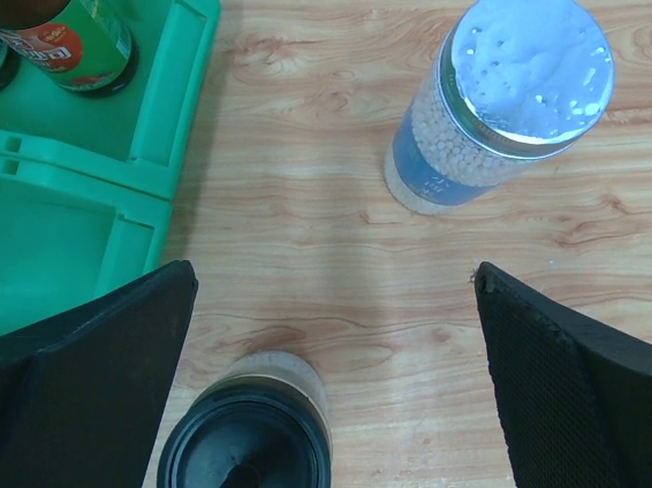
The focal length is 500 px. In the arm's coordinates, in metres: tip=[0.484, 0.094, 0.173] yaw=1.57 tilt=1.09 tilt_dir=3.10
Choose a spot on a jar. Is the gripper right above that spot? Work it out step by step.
Jar: at (510, 99)
Going straight down, the gripper lands at: (324, 295)
Offset right in the picture ≈ 0.058 m
Offset up in the picture ≈ 0.056 m
Picture right, in the arm's axes = (cos(yaw), sin(yaw)) = (cos(1.57), sin(1.57)) = (0.001, 1.000)
Picture up, in the arm's axes = (-sin(yaw), cos(yaw)) = (-1.000, 0.001)
Move = offset right × picture right + offset up × picture up = 0.058 × (0.001, 1.000) + 0.056 × (-1.000, 0.001) = (-0.056, 0.058) m
Goal = tip + move = (0.484, 0.094) + (-0.056, 0.058) = (0.428, 0.152) m
Distance to move = √((-0.056)² + 0.058²) = 0.081 m
Lined up (within 0.02 m)? 0.081 ≥ 0.02, so no
